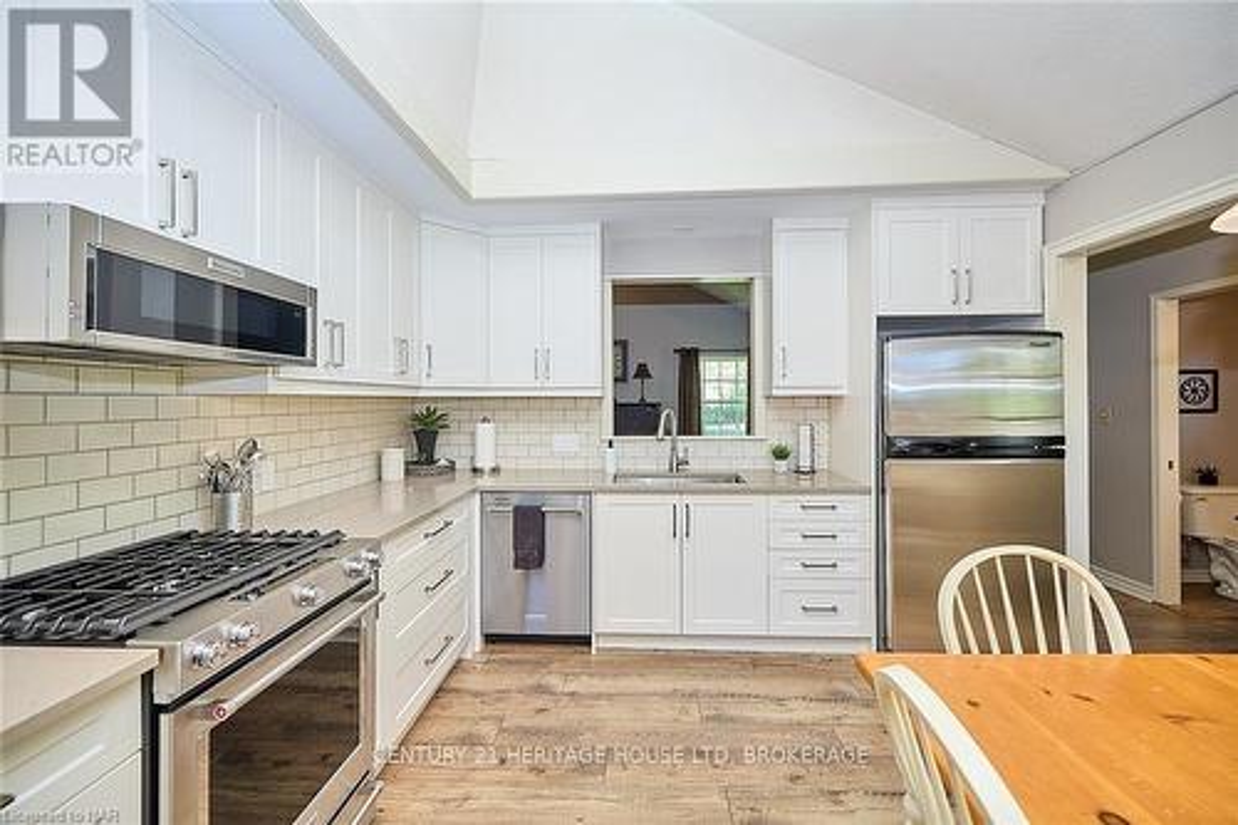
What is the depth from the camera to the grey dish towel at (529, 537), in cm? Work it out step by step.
Edge pixels: (529, 504), (529, 571)
Actual span across the view ≈ 35.4 cm
Apparent span = 571 - 504 = 67 px
Focal length ≈ 630 px
Distance from the camera = focal length · actual span / apparent span = 630 · 35.4 / 67 = 332.9 cm
